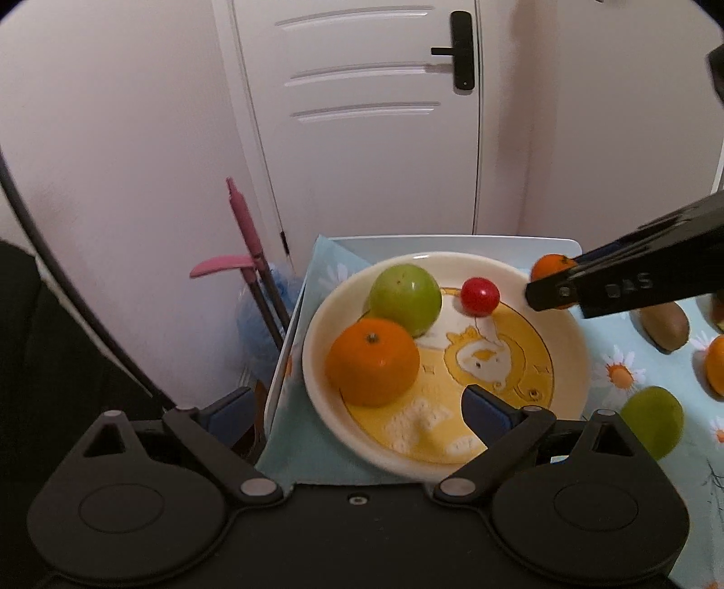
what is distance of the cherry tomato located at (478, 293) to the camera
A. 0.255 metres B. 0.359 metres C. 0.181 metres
A
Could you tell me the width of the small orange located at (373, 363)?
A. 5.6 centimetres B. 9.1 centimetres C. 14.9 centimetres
A
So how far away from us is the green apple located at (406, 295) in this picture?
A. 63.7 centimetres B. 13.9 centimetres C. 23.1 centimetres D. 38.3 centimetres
C
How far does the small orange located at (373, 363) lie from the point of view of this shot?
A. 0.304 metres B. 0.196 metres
B
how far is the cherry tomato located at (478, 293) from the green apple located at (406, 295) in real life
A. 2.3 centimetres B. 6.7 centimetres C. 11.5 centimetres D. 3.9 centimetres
B
